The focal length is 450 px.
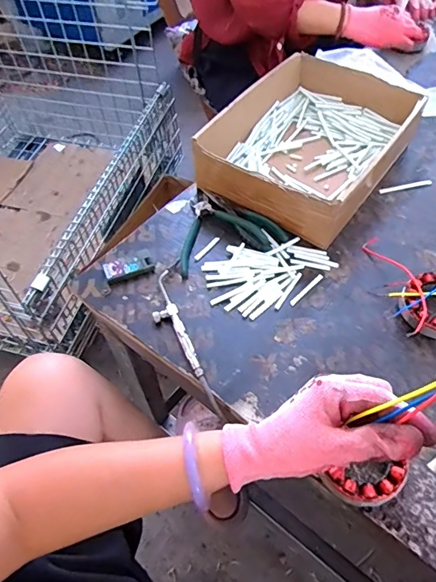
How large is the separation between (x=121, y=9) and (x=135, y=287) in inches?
35.02

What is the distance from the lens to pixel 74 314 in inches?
39.68

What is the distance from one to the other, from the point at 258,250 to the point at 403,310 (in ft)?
0.661

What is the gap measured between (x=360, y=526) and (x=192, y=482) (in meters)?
0.723

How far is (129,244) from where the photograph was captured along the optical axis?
25.52 inches

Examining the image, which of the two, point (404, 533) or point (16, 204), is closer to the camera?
point (404, 533)

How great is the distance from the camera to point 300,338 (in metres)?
0.553

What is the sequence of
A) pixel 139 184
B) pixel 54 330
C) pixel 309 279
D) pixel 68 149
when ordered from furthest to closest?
pixel 68 149
pixel 139 184
pixel 54 330
pixel 309 279

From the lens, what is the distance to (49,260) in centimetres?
89.1

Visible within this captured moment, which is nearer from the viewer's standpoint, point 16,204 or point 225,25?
point 225,25

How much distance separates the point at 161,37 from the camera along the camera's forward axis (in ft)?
3.946

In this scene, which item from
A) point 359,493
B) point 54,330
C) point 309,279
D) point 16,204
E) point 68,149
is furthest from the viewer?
point 68,149

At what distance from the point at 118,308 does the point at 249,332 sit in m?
0.174

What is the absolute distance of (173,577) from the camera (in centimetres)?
88.5

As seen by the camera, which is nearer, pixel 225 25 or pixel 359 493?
pixel 359 493

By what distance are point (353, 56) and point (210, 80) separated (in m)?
0.523

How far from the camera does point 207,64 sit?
1172 mm

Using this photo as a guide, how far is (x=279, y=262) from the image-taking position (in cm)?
61.6

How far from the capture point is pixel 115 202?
3.593 ft

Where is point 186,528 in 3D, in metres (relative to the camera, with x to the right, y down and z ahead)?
(-0.067, 0.495, 0.938)

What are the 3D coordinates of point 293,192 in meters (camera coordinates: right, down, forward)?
(0.099, -0.129, 0.590)

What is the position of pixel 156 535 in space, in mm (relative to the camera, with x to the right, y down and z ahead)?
(-128, 507, 933)

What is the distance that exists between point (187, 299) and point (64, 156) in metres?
1.068
